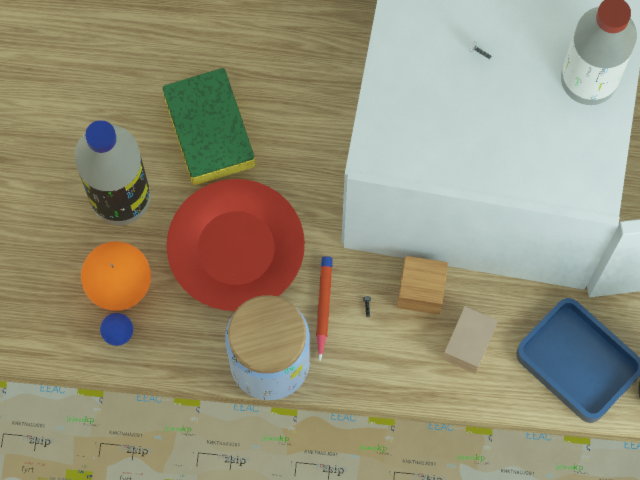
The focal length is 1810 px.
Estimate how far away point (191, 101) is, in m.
1.980
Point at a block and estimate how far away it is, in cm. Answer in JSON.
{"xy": [470, 340], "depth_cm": 190.1}
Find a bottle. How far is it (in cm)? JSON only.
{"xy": [112, 173], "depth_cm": 183.2}
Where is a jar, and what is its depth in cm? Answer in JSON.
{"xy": [268, 347], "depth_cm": 179.9}
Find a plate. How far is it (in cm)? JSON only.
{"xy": [235, 243], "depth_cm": 196.1}
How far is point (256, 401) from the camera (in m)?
1.919
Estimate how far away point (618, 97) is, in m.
1.773
